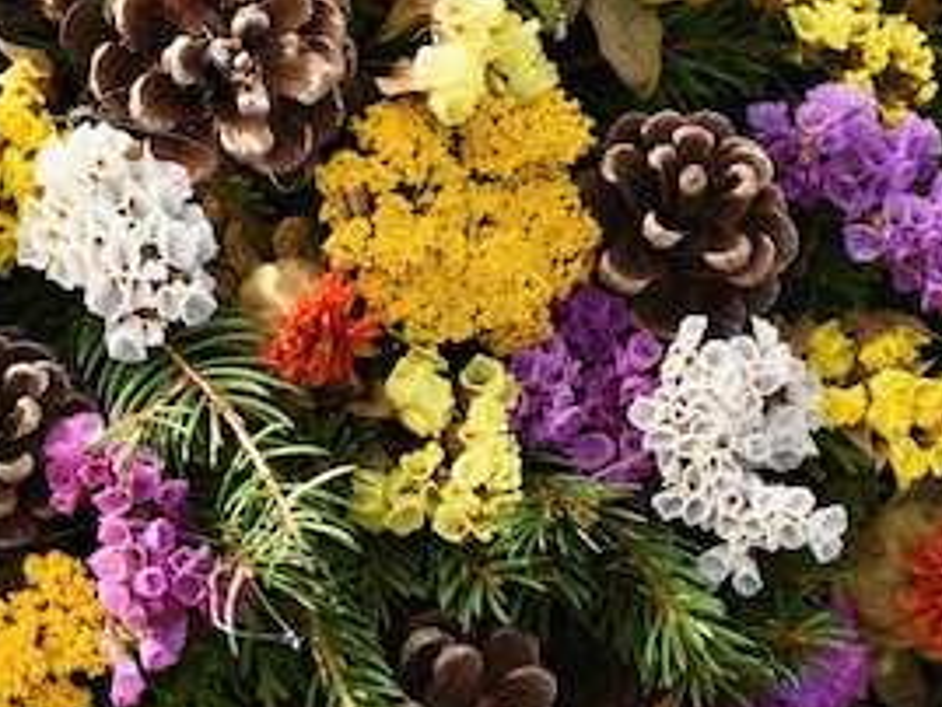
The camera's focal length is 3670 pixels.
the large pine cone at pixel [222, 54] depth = 57.6 centimeters
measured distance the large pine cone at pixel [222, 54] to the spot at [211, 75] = 0.6 centimeters
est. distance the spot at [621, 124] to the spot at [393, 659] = 9.5 centimeters
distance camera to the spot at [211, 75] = 58.0 centimeters
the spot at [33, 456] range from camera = 57.2 centimeters
